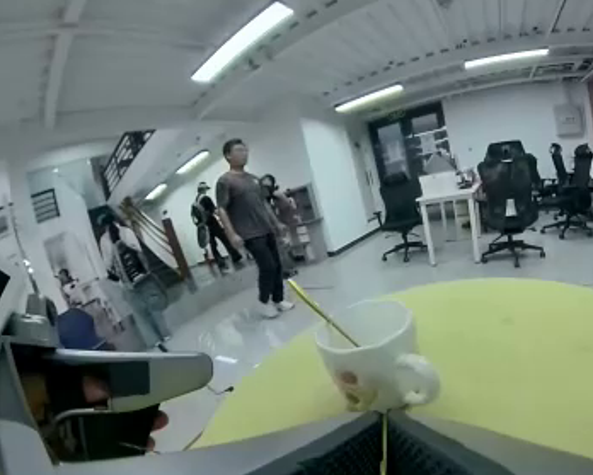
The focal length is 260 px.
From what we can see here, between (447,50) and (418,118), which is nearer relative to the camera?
(447,50)

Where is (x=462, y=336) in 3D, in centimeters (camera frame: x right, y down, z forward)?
(24.3, 14.6, 31.2)

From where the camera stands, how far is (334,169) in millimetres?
5375

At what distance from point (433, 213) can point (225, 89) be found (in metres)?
4.437

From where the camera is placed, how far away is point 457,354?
279 millimetres

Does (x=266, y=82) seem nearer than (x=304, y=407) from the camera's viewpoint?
No

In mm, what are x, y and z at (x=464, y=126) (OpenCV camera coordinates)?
(3562, -2701, 4942)

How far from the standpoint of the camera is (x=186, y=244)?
710.4 centimetres

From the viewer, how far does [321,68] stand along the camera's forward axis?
4124 millimetres

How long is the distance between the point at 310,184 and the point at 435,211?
8.787 ft

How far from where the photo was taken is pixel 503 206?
1.932 m

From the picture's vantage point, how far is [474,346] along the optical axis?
0.919 feet

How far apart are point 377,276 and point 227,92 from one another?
3.325m

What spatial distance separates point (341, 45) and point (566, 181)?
13.250ft

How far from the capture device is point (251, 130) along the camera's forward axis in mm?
5462

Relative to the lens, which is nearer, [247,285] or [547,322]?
[547,322]

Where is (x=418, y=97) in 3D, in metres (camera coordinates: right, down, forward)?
(2.461, -3.225, 5.119)

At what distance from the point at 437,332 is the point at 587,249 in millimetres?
3071

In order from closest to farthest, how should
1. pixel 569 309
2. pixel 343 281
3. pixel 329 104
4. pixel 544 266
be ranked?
1. pixel 569 309
2. pixel 544 266
3. pixel 343 281
4. pixel 329 104

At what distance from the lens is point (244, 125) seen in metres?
5.356

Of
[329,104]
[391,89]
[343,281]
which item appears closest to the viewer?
[343,281]

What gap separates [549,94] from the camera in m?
3.644

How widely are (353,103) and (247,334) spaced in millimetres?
4321
